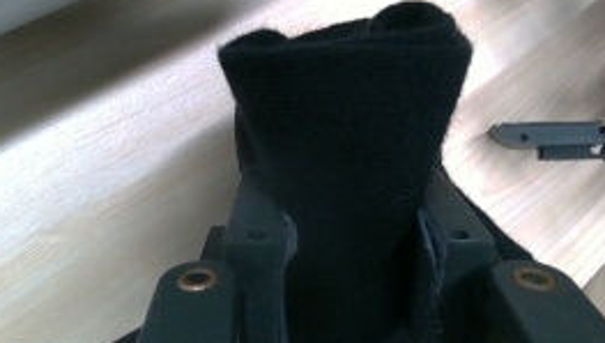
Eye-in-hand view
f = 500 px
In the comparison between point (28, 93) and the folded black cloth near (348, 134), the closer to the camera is the folded black cloth near (348, 134).
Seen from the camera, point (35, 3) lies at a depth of 5 in.
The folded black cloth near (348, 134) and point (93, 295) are 4 in apart.
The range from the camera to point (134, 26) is 6 in.
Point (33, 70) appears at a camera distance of 5 in.
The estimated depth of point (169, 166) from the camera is 6 in.
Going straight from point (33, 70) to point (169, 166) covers 2 in.
